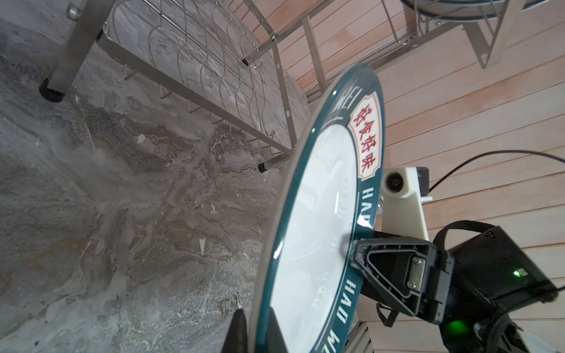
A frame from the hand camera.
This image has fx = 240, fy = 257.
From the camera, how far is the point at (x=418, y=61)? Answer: approximately 79.0 centimetres
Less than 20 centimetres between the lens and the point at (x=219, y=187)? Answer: no
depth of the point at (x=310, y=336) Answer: approximately 17.4 centimetres
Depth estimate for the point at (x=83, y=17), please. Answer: approximately 13.7 centimetres
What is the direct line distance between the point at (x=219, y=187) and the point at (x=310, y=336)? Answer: approximately 21.4 centimetres
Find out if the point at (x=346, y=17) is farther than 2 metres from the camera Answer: no
